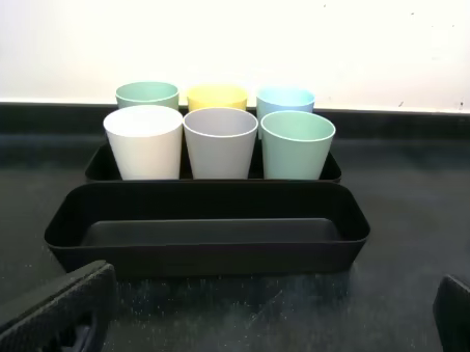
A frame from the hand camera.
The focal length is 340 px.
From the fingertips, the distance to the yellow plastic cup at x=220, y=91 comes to 0.37m.
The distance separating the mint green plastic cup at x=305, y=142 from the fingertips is 0.24m.
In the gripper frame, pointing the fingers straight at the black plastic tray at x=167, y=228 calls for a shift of 0.10m to the left and 0.11m down.
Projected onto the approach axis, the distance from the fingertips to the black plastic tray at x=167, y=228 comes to 0.19m.
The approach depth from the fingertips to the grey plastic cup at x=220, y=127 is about 0.30m.
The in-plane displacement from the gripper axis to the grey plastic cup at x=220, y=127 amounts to 0.06m to the left and 0.04m down.
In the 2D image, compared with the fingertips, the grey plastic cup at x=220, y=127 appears higher.
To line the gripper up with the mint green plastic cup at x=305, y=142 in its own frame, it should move 0.03m to the right and 0.03m down.
